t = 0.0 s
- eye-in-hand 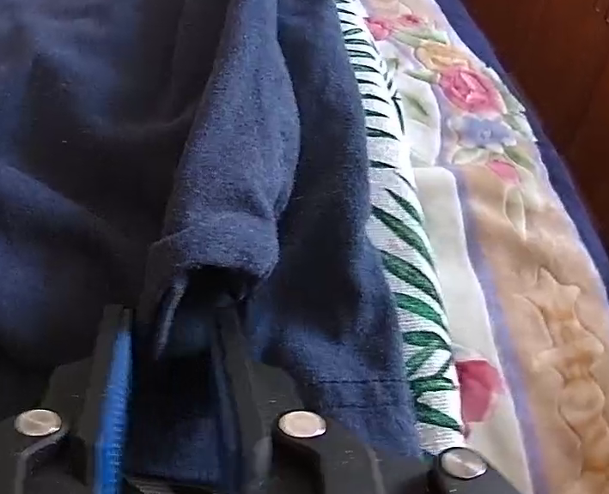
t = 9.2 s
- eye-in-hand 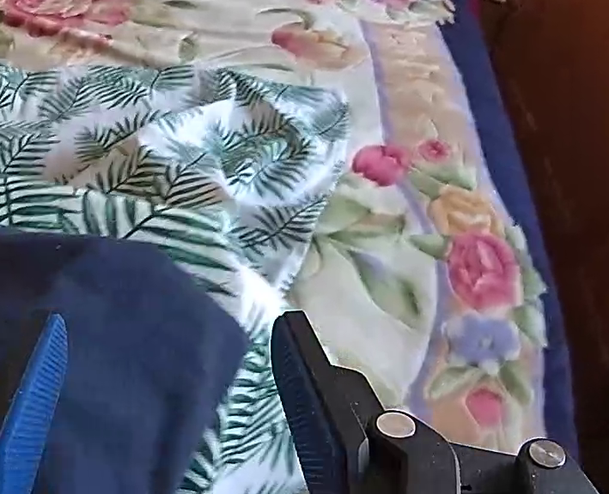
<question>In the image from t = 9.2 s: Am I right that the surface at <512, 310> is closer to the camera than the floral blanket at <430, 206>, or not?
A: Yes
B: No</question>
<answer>A</answer>
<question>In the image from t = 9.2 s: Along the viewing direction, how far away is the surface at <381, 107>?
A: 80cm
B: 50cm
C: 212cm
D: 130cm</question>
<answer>A</answer>
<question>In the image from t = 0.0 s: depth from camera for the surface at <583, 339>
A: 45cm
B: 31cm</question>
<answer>A</answer>
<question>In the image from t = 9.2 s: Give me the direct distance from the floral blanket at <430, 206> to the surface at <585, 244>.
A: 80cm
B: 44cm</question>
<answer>A</answer>
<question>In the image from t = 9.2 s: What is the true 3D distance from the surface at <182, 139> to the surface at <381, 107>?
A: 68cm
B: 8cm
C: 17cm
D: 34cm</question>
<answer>D</answer>
